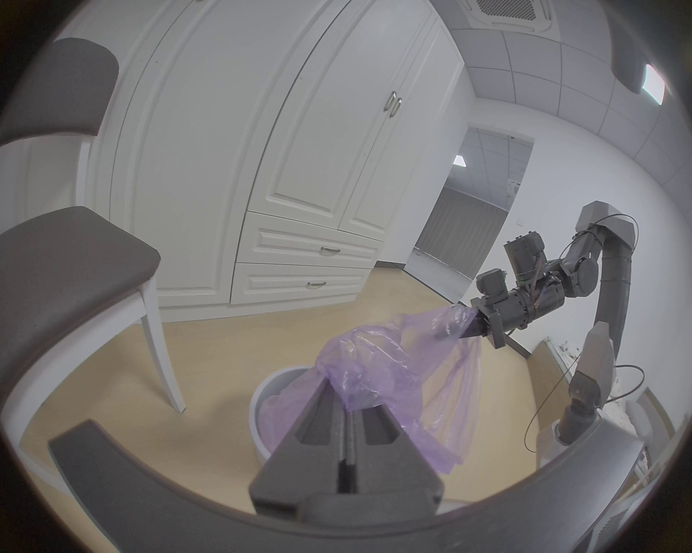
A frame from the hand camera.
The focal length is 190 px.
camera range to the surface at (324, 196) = 67.5 cm
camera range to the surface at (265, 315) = 80.4 cm
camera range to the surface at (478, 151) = 289.9 cm
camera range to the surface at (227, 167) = 41.6 cm
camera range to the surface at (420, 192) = 201.9 cm
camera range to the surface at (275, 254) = 67.3 cm
